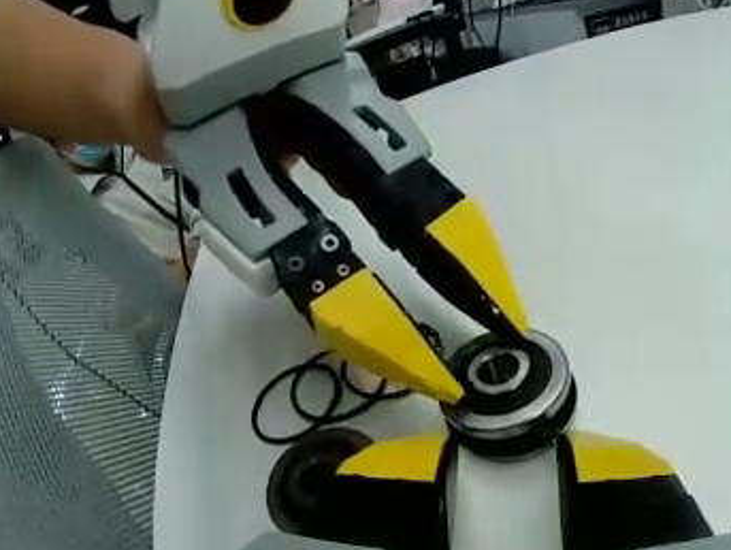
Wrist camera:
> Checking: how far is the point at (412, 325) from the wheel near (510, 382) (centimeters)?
3.4 cm.
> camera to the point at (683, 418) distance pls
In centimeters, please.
10.6 cm.
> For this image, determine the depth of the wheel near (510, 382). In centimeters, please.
12.9 cm.
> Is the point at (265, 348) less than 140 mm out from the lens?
Nope.
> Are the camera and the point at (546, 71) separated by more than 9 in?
Yep.
